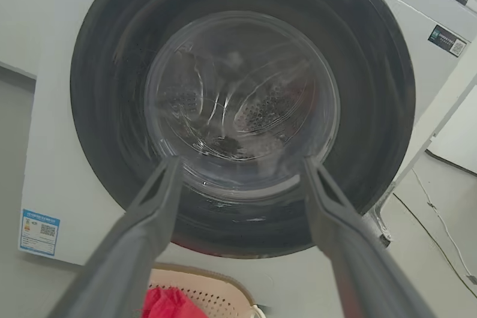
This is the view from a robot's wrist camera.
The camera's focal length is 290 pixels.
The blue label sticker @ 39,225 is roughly 7 cm across.
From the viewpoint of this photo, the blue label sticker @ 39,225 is 52 cm away.
